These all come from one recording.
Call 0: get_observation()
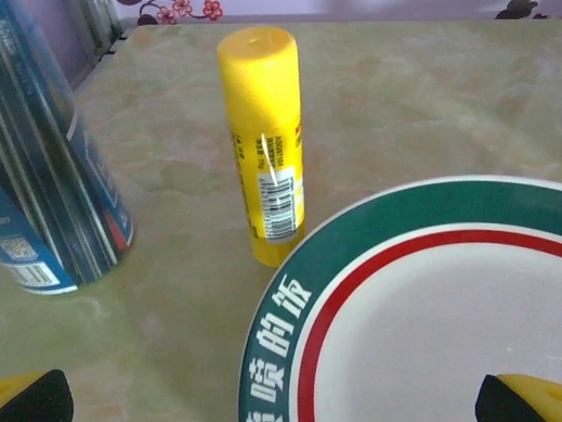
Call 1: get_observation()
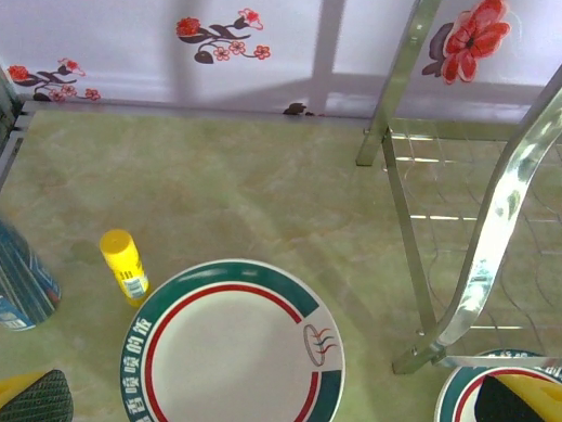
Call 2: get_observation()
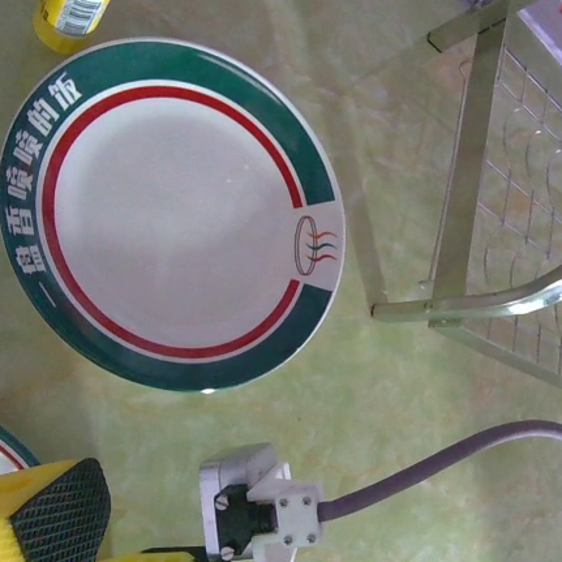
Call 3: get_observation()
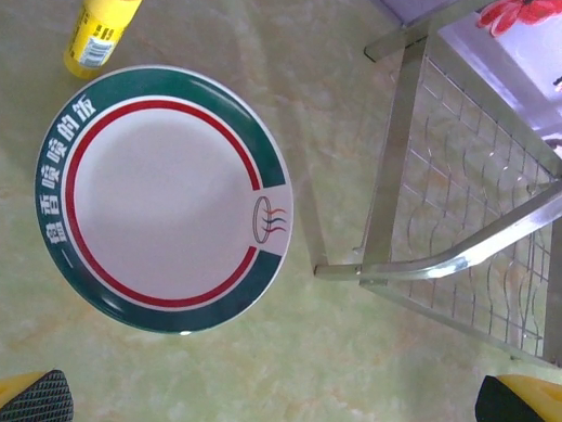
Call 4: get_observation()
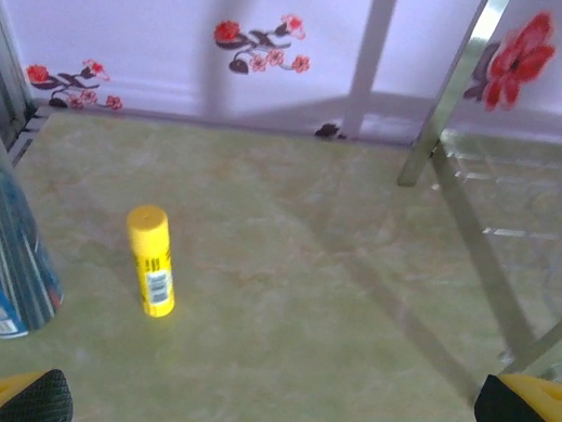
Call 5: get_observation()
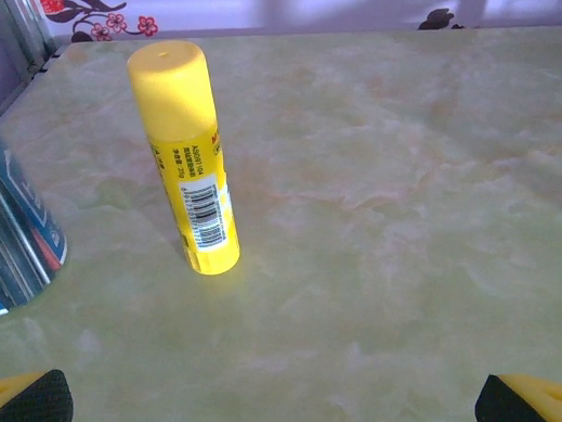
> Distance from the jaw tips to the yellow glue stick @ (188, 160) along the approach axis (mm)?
80 mm
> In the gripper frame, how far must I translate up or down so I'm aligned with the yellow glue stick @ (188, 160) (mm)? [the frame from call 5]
Up 20 mm
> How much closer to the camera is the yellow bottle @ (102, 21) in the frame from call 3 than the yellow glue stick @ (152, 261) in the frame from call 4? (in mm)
55 mm
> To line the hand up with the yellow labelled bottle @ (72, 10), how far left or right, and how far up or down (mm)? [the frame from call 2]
Left 133 mm / up 73 mm
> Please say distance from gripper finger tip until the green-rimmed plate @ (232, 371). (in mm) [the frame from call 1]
315 mm
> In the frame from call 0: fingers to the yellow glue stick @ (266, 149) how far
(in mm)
83 mm
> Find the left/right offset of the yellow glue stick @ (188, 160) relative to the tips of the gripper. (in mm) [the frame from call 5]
Left 32 mm
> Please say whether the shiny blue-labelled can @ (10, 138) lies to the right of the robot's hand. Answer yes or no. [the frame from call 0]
No
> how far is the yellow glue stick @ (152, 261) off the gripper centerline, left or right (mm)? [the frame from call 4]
Left 86 mm
